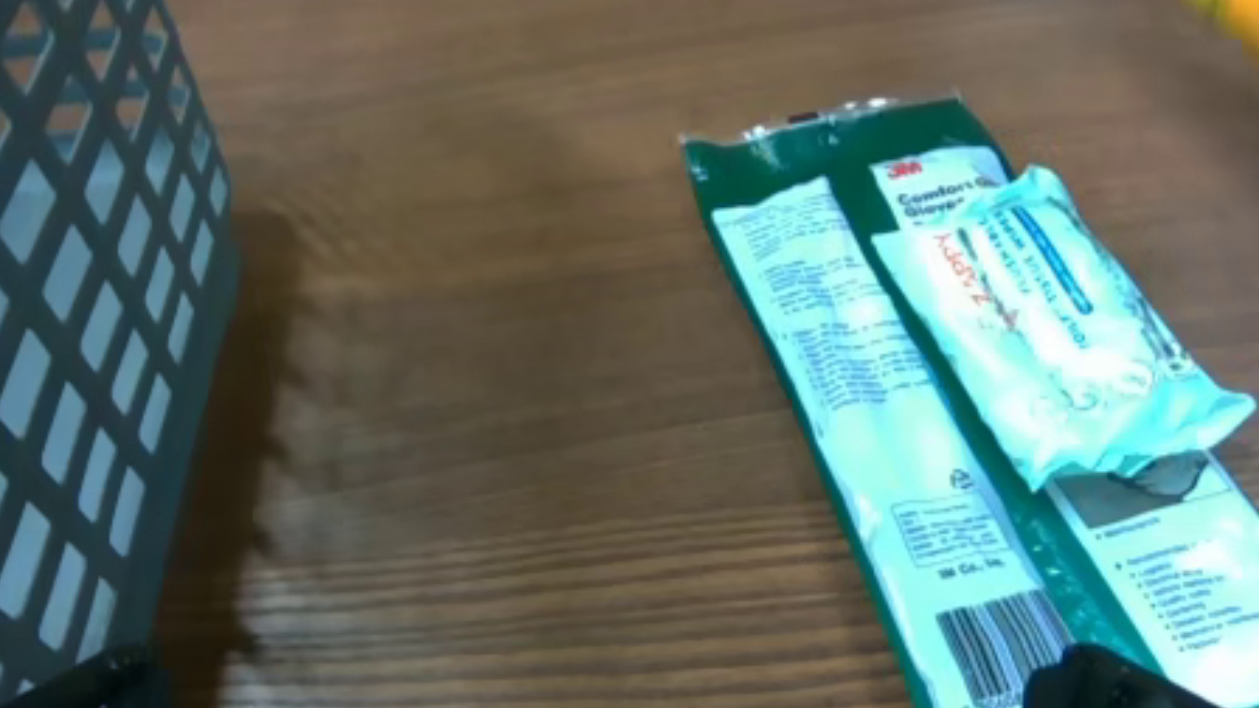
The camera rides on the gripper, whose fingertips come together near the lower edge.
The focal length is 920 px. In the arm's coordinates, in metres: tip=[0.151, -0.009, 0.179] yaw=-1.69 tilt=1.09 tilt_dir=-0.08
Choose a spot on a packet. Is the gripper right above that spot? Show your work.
Packet: at (1091, 389)
Spot straight below the gripper: below the image
Error right in the image ≈ 0.144 m
Error up in the image ≈ 0.141 m
Image right, in the arm's axes = (cos(yaw), sin(yaw)) = (cos(-1.69), sin(-1.69)) = (-0.119, -0.993)
Image up, in the arm's axes = (-sin(yaw), cos(yaw)) = (0.993, -0.119)
Move = error right · image right + error up · image up = 0.144 · (-0.119, -0.993) + 0.141 · (0.993, -0.119) = (0.123, -0.160) m
New position = tip + move = (0.151, -0.009) + (0.123, -0.160) = (0.274, -0.169) m
Length of the move = √(0.123² + (-0.160)²) = 0.202 m
Lined up (within 0.02 m)? 0.202 ≥ 0.02, so no
